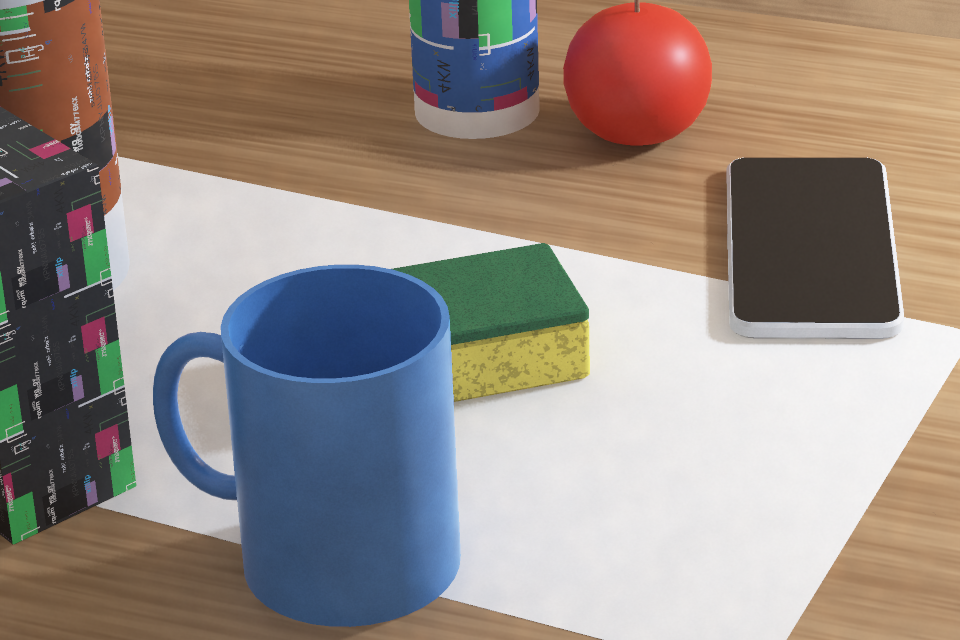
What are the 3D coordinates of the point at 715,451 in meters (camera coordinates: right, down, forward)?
(0.099, 0.055, 1.157)

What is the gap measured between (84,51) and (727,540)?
36.5 centimetres

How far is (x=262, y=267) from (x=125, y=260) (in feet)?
0.211

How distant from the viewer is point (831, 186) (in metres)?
1.334

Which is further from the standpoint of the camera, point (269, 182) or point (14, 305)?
point (269, 182)

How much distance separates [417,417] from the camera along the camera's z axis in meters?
1.028

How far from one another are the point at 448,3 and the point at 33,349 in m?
0.370

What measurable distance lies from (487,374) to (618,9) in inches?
10.40

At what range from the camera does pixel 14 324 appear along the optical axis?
3.521 feet

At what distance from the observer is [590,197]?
1351 millimetres

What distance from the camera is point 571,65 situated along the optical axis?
137.3cm

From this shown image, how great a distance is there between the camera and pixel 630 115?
1.359 metres

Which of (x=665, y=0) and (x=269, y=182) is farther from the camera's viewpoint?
(x=665, y=0)

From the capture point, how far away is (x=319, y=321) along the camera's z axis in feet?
3.569

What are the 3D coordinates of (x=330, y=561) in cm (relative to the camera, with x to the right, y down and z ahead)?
(-5.7, 9.2, 104.7)

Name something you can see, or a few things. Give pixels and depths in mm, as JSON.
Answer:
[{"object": "phone", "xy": [811, 249], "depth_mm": 1283}]

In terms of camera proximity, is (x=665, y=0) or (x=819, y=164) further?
(x=665, y=0)

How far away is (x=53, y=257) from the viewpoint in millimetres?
1073
